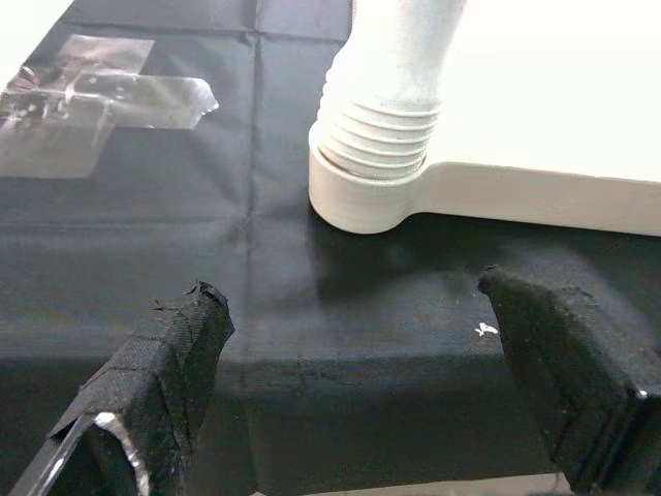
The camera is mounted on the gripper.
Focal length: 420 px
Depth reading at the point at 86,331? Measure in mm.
Roughly 184 mm from the viewpoint.
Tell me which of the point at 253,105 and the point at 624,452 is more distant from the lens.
The point at 253,105, it's more distant.
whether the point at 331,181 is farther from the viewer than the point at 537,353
yes
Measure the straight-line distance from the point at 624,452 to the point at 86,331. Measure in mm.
Roughly 197 mm in a straight line.
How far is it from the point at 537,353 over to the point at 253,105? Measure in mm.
My estimate is 258 mm.
